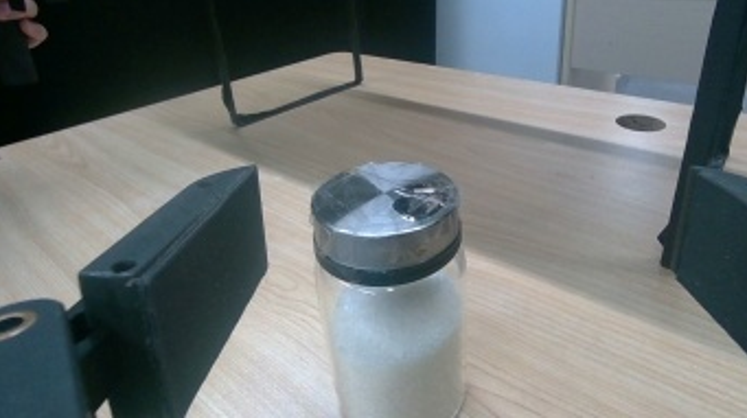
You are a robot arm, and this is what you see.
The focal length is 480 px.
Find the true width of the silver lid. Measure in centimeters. 6.0
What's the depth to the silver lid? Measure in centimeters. 19.1
